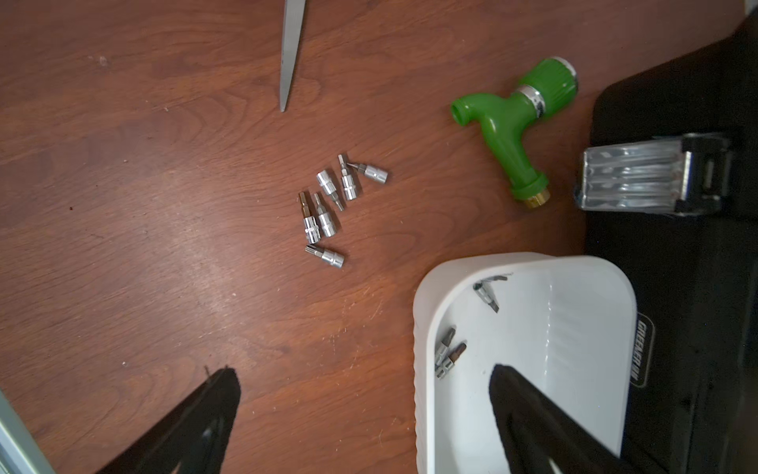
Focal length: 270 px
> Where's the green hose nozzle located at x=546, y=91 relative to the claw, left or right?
Right
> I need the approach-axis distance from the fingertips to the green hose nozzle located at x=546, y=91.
About 158 mm
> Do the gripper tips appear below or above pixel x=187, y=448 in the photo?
Above
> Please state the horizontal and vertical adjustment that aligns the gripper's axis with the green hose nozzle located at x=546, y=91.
Right by 132 mm, up by 88 mm
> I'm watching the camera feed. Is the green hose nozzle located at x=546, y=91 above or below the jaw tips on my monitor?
Above
